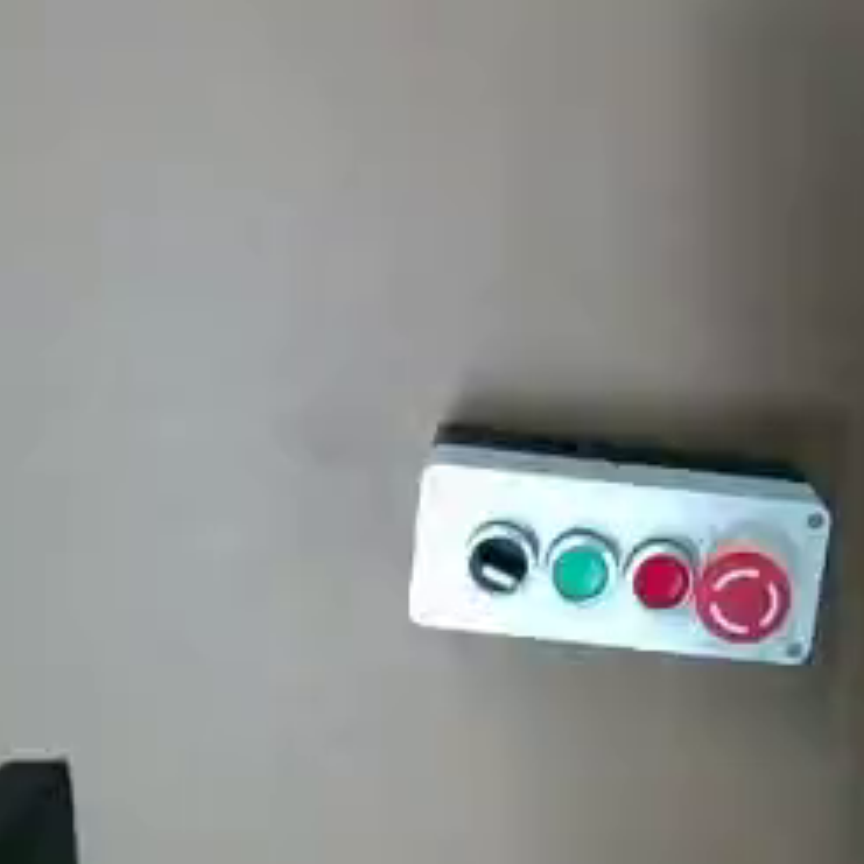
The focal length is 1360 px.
Operator: In this image, is the red button at (746, 589) narrower than 5 centimeters?
Robot: Yes.
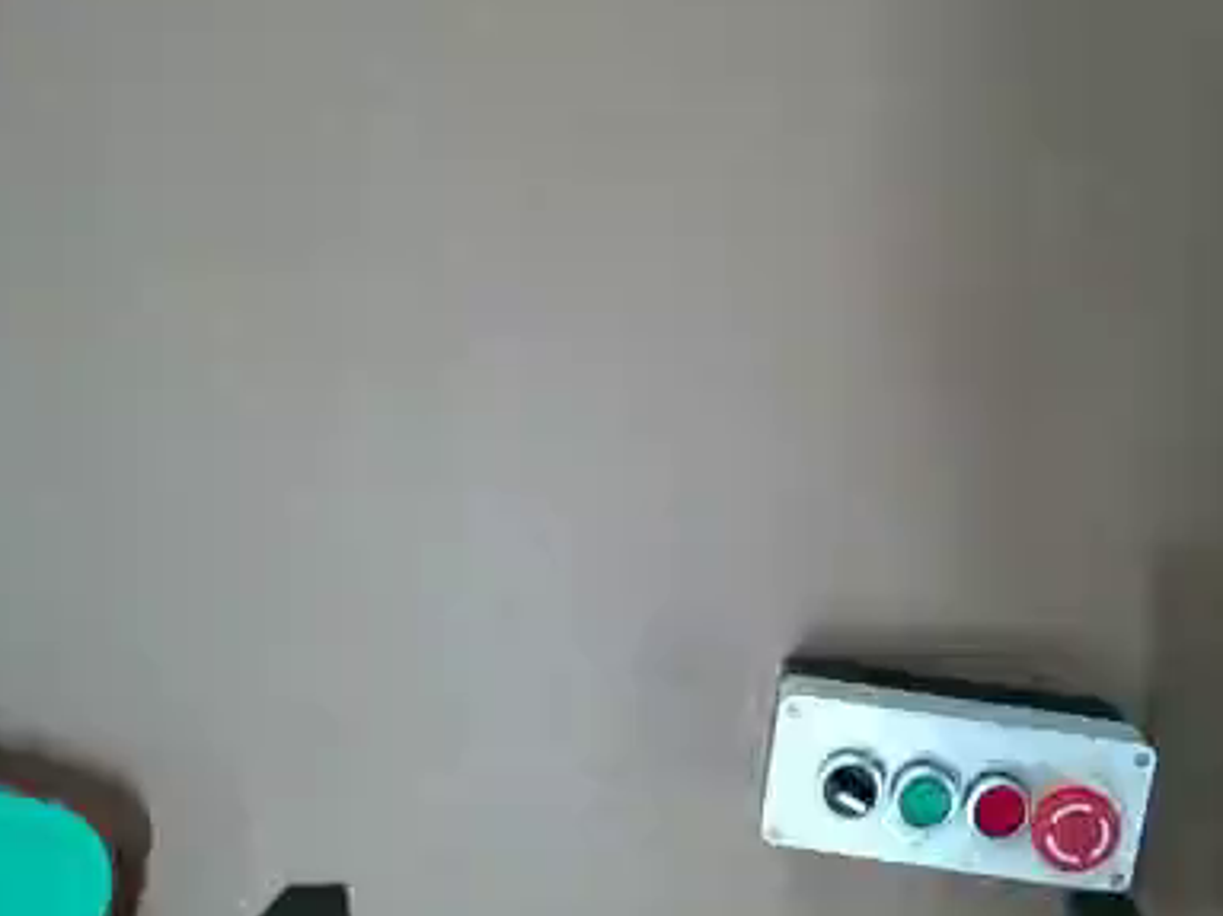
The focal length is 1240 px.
Operator: In this image, is the small red button at (1077, 825) narrower than 1.8 centimeters?
Robot: No.
